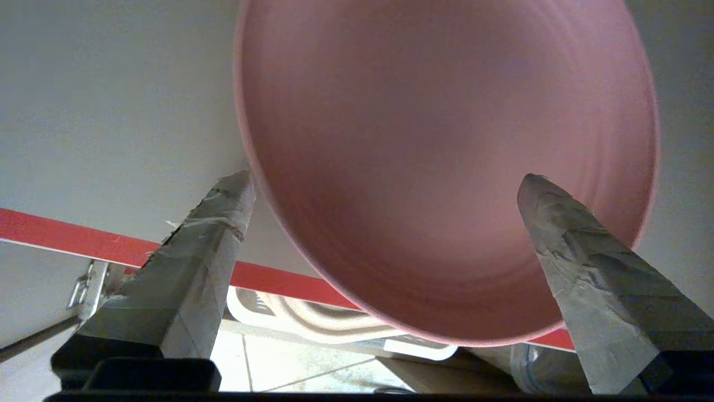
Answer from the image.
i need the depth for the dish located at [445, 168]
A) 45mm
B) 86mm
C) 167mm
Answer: C) 167mm
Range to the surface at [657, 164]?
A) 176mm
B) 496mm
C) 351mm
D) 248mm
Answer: A) 176mm
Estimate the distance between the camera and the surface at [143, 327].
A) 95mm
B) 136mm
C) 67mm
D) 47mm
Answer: C) 67mm
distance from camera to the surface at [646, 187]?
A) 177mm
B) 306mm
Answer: A) 177mm
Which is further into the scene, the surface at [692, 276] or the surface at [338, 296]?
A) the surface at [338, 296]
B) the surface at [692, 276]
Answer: B) the surface at [692, 276]
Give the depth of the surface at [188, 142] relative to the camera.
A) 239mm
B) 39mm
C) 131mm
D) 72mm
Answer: C) 131mm
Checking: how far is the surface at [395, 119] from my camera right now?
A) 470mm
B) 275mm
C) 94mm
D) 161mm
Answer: D) 161mm
